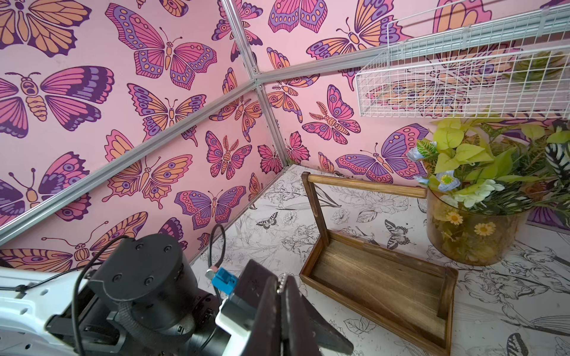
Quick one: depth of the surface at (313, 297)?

19.6in.

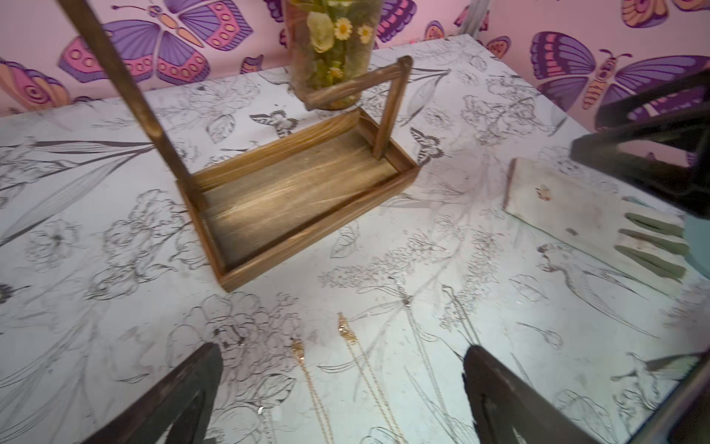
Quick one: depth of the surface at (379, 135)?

15.1in.

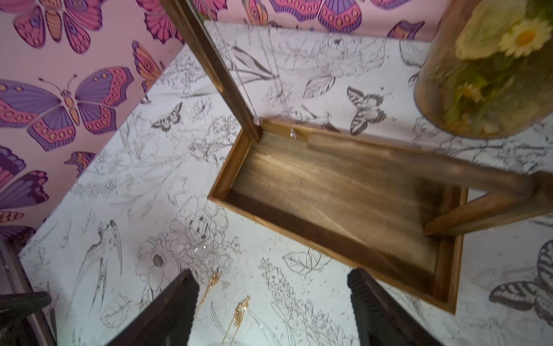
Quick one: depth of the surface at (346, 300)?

9.1in.

